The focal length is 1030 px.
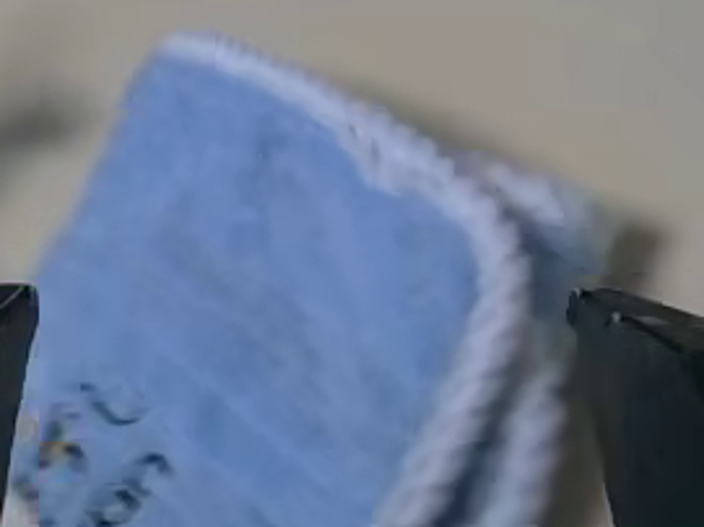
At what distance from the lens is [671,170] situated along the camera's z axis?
198mm

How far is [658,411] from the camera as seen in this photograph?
0.107 metres

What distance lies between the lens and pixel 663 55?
214 mm

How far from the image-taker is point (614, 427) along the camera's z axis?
0.387 ft

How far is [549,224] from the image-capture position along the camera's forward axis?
0.200m

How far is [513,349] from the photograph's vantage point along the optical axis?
7.41 inches

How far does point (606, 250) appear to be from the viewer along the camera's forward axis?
202mm

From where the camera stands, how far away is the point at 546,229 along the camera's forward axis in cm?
20.0

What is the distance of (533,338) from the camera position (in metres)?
0.190

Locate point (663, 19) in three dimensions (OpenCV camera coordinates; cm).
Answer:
(6.3, -5.0, 21.9)
